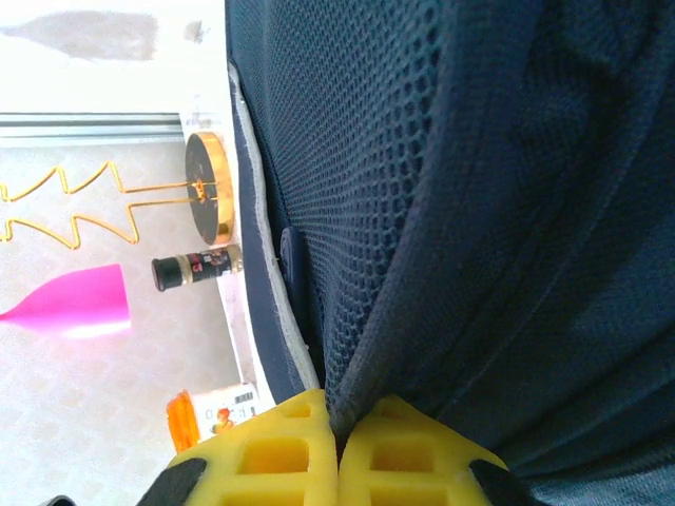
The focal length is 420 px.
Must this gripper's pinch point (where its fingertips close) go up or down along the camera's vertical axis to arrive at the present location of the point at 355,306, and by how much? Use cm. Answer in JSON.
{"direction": "up", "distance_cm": 2.7}

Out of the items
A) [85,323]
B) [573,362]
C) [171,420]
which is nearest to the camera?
[573,362]

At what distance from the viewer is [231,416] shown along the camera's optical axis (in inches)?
22.01

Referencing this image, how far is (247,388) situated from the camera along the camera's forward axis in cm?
58.5

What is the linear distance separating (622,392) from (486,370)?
1.09 inches

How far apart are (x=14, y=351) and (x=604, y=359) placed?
0.71m

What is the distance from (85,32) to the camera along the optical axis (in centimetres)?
48.7

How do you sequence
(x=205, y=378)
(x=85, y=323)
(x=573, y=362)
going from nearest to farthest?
(x=573, y=362) < (x=85, y=323) < (x=205, y=378)

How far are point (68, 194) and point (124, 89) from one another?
0.610ft

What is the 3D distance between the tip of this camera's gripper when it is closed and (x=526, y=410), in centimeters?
4.4

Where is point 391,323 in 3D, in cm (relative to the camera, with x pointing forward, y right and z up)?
(6.8, 0.9, -1.1)

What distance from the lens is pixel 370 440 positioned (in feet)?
0.23

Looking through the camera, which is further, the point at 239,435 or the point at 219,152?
the point at 219,152

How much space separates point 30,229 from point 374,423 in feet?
2.35

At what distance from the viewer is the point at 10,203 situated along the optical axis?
609 millimetres

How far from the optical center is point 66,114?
0.64m

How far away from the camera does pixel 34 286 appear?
60.2cm

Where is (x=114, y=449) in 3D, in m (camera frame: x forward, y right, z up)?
(0.611, -0.331, -0.287)

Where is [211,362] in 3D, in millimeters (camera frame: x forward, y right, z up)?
(704, -214, -180)

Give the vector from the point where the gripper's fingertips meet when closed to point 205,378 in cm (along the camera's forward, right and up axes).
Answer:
(60.0, -22.2, -16.9)

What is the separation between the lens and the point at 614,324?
83mm

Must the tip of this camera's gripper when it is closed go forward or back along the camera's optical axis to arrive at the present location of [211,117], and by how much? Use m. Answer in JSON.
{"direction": "forward", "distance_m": 0.453}

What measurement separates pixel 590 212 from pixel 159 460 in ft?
2.38

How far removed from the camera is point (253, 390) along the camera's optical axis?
1.932 ft

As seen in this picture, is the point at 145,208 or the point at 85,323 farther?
the point at 145,208

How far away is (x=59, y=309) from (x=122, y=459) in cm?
29.9

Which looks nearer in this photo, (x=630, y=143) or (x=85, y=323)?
(x=630, y=143)
